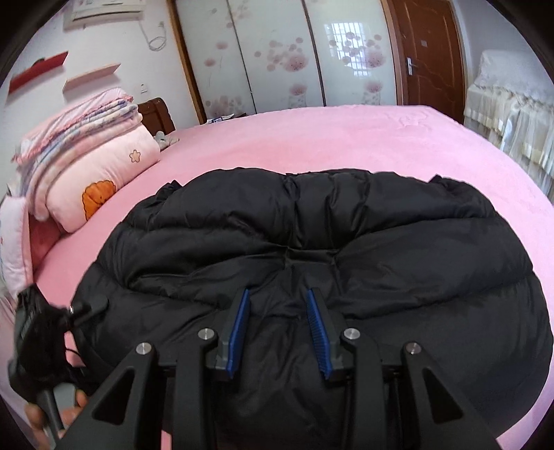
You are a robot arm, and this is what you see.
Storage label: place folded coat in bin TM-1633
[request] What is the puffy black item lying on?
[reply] A pink bed
[request] The surface at [395, 236] to the black puffer jacket seen at [347, 243], how far? [millimeters]
[reply] 38 mm
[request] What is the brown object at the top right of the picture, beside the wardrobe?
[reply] It is a brown door.
[request] How do the black puffer jacket seen at [347, 243] and the flowered sliding wardrobe seen at [277, 59] compare, which is closer to the camera?
[reply] the black puffer jacket
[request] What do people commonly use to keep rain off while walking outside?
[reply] An umbrella
[request] how far between the pink bed seen at [347, 139] and the flowered sliding wardrobe seen at [277, 59]
[millimeters]
[reply] 1598 mm
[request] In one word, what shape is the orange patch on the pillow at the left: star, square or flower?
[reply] Flower
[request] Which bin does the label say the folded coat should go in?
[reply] The folded coat should go in bin TM-1633.
